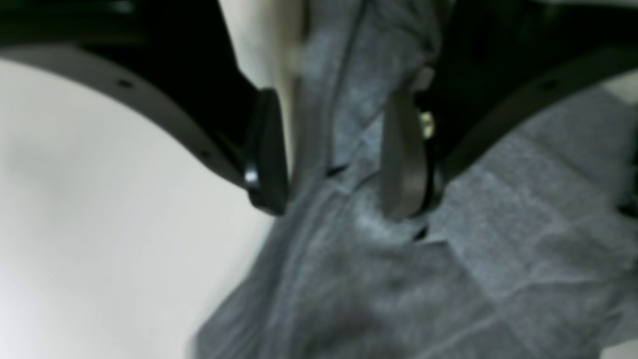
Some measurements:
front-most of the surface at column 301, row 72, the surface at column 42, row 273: The surface at column 42, row 273
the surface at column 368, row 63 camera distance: 148 mm
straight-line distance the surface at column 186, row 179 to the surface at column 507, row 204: 150 mm
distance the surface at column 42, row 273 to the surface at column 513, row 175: 198 mm
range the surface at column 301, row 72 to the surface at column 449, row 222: 101 mm
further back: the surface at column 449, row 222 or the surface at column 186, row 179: The surface at column 449, row 222
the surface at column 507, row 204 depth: 153 mm
